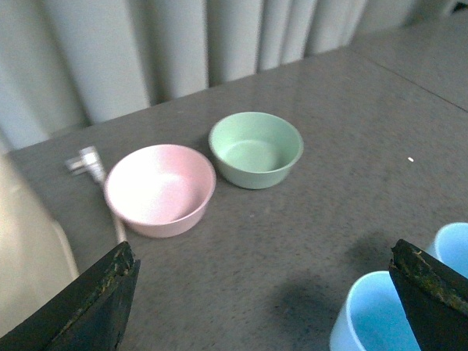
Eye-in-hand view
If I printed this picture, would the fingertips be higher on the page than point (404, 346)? Yes.
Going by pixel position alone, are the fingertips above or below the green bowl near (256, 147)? Below.
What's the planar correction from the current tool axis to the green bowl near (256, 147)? Right: 3.0 cm, then down: 11.4 cm.
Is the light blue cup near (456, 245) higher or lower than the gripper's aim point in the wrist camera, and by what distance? Down: 12.4 cm.
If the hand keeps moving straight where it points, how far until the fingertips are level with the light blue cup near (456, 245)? ~13.8 cm.
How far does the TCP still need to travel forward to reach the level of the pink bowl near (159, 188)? ~25.1 cm.
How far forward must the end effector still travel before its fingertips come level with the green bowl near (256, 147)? ~33.2 cm.
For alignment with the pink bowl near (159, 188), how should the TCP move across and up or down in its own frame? Left: 9.5 cm, then down: 13.3 cm.
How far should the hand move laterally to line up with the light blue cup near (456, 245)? Right: 20.0 cm.
